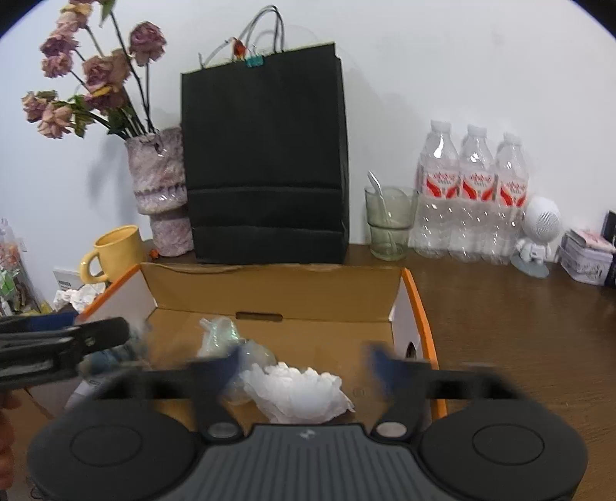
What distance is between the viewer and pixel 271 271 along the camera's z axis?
0.995 feet

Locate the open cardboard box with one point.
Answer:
(277, 293)

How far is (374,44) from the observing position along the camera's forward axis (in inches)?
13.38

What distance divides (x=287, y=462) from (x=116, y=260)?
0.503 metres

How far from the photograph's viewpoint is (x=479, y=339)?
281 millimetres

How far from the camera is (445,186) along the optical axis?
1.260ft

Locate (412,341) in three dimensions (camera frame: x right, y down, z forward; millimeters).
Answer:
(86, 53, 223)

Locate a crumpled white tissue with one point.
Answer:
(300, 393)

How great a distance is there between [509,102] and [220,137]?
47.6 centimetres

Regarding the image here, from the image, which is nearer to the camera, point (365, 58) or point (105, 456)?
point (105, 456)

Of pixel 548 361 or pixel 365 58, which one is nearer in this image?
pixel 548 361

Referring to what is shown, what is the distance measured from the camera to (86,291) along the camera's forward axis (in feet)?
1.255

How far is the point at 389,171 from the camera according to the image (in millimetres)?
452

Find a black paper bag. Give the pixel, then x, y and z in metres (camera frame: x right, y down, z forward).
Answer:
[265, 174], at (-0.061, -0.147, 0.387)

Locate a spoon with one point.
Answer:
[389,224]

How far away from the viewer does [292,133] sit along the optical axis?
348mm

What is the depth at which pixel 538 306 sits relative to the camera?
317mm

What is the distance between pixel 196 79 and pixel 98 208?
547 millimetres

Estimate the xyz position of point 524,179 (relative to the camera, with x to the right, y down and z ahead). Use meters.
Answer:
(0.345, -0.156, 0.341)

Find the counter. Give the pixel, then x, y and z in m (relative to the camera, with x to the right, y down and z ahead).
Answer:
[519,328], at (0.267, 0.064, 0.287)

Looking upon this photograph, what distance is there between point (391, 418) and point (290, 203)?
14.45 inches

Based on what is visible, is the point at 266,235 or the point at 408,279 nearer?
the point at 408,279
